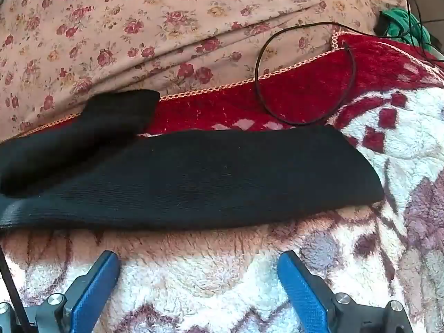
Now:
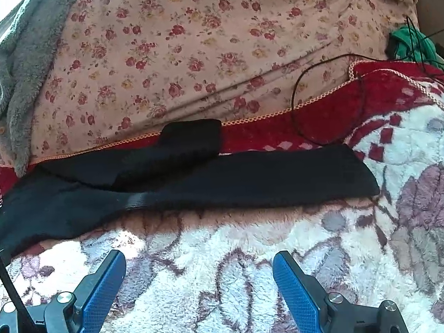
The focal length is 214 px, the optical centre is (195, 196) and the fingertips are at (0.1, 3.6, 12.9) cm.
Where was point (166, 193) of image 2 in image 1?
[49, 200]
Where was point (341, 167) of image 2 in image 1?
[329, 155]
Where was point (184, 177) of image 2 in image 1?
[86, 173]
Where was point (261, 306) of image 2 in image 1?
out of view
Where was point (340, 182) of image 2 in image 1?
[330, 181]
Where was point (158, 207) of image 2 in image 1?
[40, 222]
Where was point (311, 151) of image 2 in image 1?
[282, 133]
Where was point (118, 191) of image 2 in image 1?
[7, 195]
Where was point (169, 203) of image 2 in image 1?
[51, 218]
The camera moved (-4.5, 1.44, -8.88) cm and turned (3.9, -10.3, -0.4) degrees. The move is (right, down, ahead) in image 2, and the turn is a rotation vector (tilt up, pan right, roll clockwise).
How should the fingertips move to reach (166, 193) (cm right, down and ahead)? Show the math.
Match in image 1: (49, 200)
Lens distortion: too large to triangulate
Depth by eye ≈ 22.0 cm
Right of the camera = (x - centre x) × depth / focal length = (166 - 195) × 22.0 / 214 = -3.0 cm
Down from the camera = (y - centre y) × depth / focal length = (193 - 196) × 22.0 / 214 = -0.3 cm
Offset = (right, down, depth) - fingertips = (-3.0, -0.3, 22.0) - (0.1, 3.6, 12.9) = (-3.1, -3.9, 9.1) cm
If I closed now, would that point be between the fingertips? no
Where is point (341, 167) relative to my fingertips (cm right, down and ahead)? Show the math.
Match in image 1: (329, 155)
Lens distortion: too large to triangulate
Depth by eye ≈ 21.4 cm
Right of the camera ≈ 17.7 cm
Down from the camera ≈ -3.6 cm
Offset = (right, down, depth) - fingertips = (17.7, -3.6, 21.4) - (0.1, 3.6, 12.9) = (17.6, -7.2, 8.5) cm
If I closed now, would that point be between the fingertips? no
